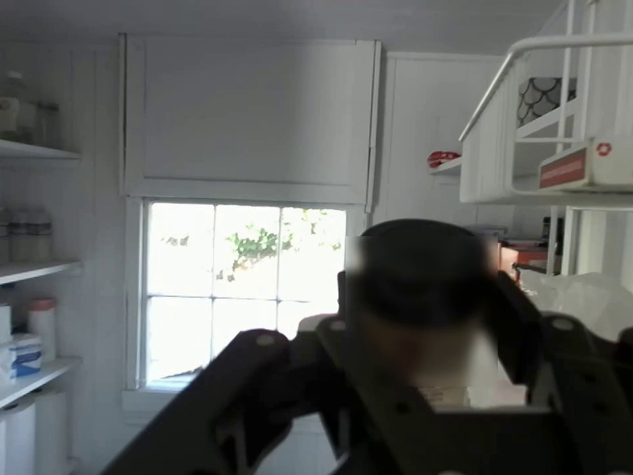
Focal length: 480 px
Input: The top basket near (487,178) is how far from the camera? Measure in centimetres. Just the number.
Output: 30.8
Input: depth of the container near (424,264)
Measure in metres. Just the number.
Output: 0.159
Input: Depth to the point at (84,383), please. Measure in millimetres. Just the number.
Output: 1730
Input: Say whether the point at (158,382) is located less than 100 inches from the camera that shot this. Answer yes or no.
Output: Yes
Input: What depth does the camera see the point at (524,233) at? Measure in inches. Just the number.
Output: 56.7
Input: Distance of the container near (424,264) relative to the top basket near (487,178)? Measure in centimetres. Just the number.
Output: 17.3
